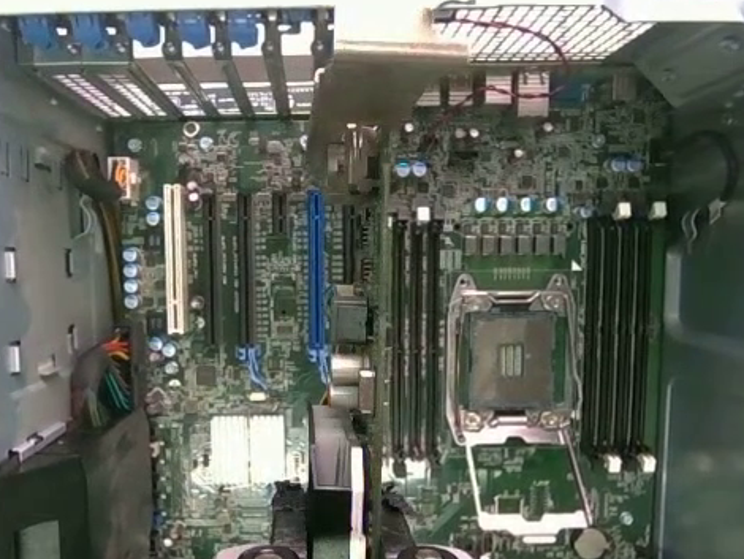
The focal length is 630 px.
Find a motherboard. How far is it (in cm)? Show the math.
Pixel: (478, 281)
Edges: (132, 319), (659, 329)
Span in pixels = sqrt((659 - 132)**2 + (329 - 319)**2) = 527 px
Actual span ~ 31.3 cm
Distance from the camera = focal length * actual span / span in pixels = 630 * 31.3 / 527 = 37.4 cm
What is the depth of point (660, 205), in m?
0.346
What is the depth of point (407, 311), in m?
0.369
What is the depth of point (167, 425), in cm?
37.7
